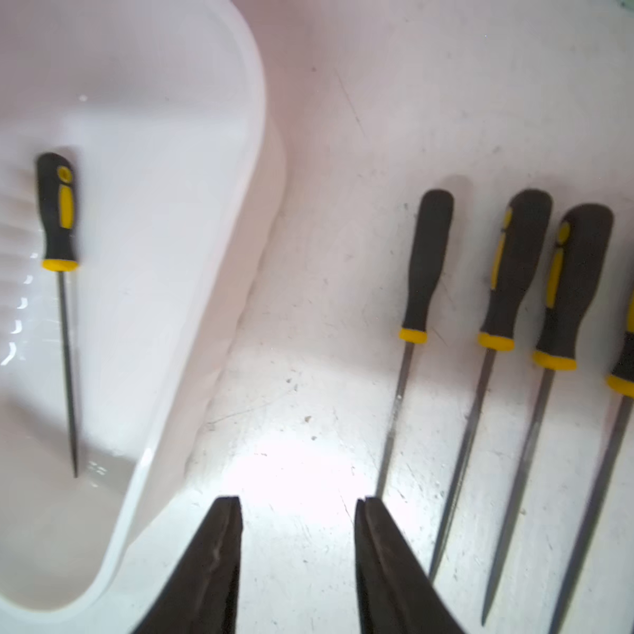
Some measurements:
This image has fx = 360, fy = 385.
The black-and-yellow handle at (587,223): how far in front of the fingers, along the direction the hand points? In inches, please. Number only.
3.0

how far up or down should you move the gripper, in its own frame, to line up on the black-and-yellow handle at (587,223)? In inches, please. Number only. Count up as positive.
2.2

How much lateral travel brings the tool tip in line with the black-and-yellow handle at (587,223)? In inches, please. Number only. Count right as positive.
4.3

